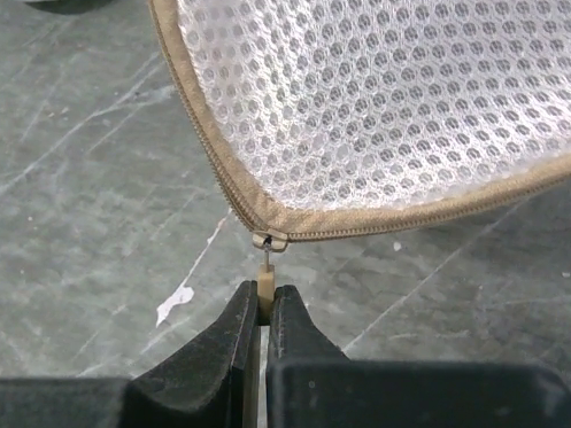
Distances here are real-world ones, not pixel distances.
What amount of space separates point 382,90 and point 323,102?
0.016 metres

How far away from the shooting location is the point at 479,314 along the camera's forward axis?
0.288 metres

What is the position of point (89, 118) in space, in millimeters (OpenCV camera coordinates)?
(-166, -80, 425)

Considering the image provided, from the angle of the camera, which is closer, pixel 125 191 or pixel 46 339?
pixel 46 339

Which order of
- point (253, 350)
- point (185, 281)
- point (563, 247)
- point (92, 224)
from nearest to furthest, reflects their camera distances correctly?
point (253, 350)
point (563, 247)
point (185, 281)
point (92, 224)

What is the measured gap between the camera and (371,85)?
132 millimetres

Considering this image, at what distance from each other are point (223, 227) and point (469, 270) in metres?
0.165

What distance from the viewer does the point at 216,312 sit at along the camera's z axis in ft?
1.072

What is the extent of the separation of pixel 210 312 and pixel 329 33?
231mm

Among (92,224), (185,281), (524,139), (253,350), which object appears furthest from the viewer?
(92,224)

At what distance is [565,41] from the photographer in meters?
0.123

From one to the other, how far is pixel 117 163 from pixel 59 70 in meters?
0.131

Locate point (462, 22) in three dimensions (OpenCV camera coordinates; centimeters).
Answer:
(4.5, -4.9, 12.8)

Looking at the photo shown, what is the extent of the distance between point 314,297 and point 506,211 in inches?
5.18

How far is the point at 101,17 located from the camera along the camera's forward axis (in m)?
0.474

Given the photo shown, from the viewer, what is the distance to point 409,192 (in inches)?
4.85

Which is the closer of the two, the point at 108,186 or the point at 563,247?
the point at 563,247

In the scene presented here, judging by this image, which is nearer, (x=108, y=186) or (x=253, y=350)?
(x=253, y=350)

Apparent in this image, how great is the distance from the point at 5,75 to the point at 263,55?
43.0cm

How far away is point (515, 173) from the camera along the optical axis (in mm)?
120

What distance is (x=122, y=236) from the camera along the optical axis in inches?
14.50

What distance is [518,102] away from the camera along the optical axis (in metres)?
0.125

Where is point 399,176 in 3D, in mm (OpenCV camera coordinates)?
(29, -9, 125)
